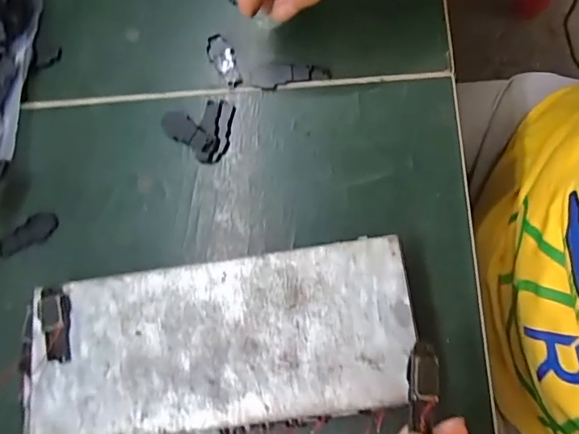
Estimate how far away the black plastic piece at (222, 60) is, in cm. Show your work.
Edge pixels: (216, 34), (230, 86)
Physical size: about 3.6 cm
Size in the image = sqrt((230 - 216)^2 + (86 - 34)^2) = 54 px
Focal length: about 490 px
Depth = focal length * physical size / size in the image = 490 * 3.6 / 54 = 32.7 cm
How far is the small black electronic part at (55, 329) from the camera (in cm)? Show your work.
Edge pixels: (54, 288), (54, 361)
Physical size: about 3.8 cm
Size in the image = 361 - 288 = 73 px
Depth = focal length * physical size / size in the image = 490 * 3.8 / 73 = 25.5 cm
